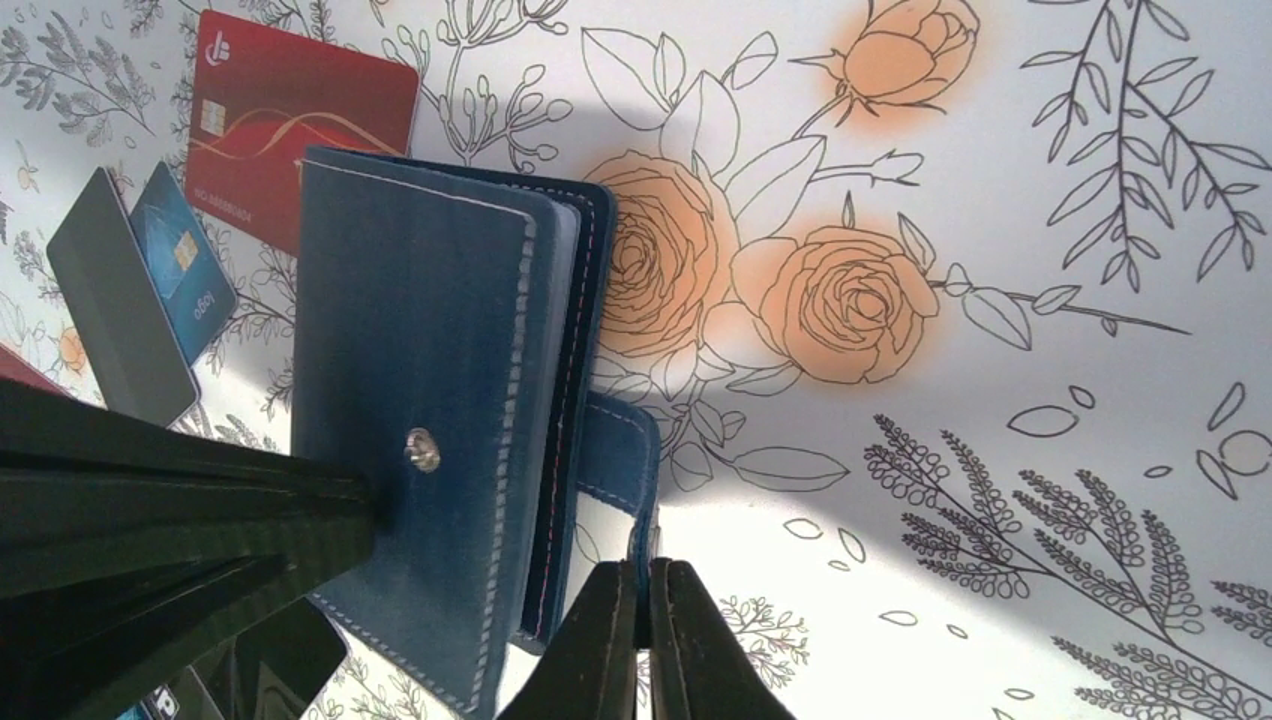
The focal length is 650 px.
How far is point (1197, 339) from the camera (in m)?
0.09
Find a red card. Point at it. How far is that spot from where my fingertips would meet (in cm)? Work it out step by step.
Where the fingertips would meet: at (651, 594), depth ≈ 9.5 cm
Red card: at (293, 93), depth ≈ 16.3 cm
Ahead = object depth - fingertip depth = 16.3 - 9.5 = 6.8 cm
Right of the fingertips ≈ -9.0 cm
Down from the fingertips ≈ -10.3 cm
Straight-line distance = √(ahead² + right² + down²) = √(6.8² + (-9.0)² + (-10.3)²) = 15.3 cm
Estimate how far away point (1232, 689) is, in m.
0.09
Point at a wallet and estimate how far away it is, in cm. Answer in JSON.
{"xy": [452, 261], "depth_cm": 10.9}
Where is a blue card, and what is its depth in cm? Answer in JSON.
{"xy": [192, 284], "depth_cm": 19.4}
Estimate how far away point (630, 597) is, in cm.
8.1
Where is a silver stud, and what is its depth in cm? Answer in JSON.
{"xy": [422, 450], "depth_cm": 12.0}
